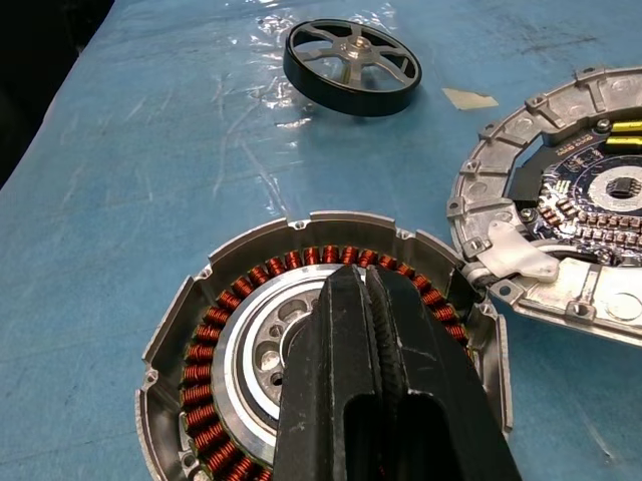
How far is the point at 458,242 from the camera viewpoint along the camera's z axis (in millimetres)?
121

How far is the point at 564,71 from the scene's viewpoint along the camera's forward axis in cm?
24.6

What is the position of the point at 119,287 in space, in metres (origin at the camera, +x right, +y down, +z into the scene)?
(-0.081, 0.019, 0.164)

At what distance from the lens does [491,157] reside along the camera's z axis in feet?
0.435

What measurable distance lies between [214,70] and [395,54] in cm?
13.9

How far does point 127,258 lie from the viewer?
17.5cm

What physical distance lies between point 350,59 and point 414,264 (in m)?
0.152

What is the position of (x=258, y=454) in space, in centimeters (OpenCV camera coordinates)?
(-1.3, 4.9, 9.1)

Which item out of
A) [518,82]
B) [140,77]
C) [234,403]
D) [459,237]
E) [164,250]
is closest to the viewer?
[234,403]

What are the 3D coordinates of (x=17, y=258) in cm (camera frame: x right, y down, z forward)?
(-13.9, 0.8, 18.3)

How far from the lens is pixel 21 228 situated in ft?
0.647

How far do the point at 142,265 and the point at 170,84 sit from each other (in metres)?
0.180

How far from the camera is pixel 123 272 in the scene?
0.170 m

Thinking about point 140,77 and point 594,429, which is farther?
point 140,77

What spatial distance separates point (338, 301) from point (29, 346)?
13.7 cm

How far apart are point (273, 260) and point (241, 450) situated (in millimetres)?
57

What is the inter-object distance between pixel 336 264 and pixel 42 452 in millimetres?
109

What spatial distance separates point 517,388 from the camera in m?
0.121

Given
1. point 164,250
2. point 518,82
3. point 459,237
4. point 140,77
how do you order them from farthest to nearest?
1. point 140,77
2. point 518,82
3. point 164,250
4. point 459,237

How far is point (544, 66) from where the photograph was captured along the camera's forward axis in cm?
25.4

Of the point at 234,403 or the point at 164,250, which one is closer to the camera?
the point at 234,403

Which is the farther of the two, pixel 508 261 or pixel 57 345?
pixel 57 345

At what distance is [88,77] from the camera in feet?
1.047
